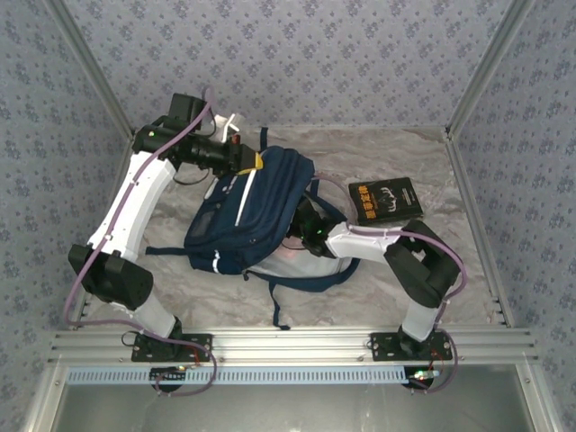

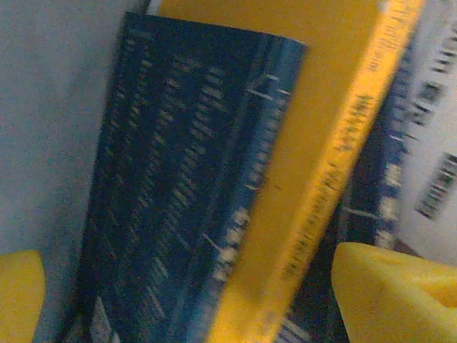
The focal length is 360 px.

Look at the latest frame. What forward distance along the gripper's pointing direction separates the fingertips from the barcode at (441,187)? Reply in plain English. The gripper's remaining advance to be level with the barcode at (441,187) is 14 mm.
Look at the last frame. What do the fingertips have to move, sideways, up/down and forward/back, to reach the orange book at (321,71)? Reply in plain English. In gripper coordinates, the offset from the fingertips to the orange book at (321,71) is 37 mm right, 43 mm up and 27 mm forward.
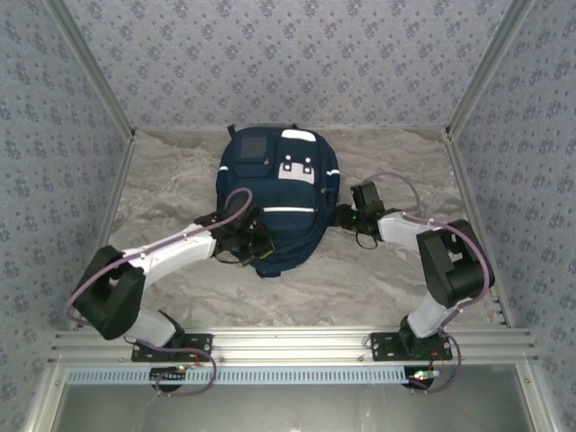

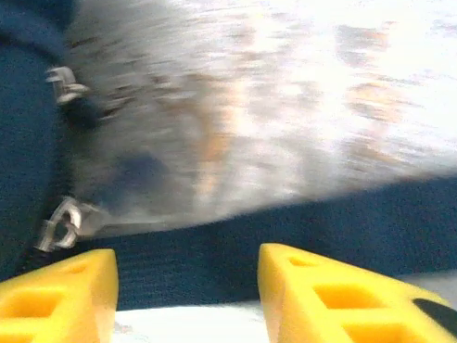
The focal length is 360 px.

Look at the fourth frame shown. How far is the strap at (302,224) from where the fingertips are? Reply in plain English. Distance from the claw tips to the strap at (302,224) is estimated at 36 mm.
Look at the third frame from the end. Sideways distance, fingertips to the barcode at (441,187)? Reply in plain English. The left/right displacement of the barcode at (441,187) relative to the tool tip is 71 mm right.
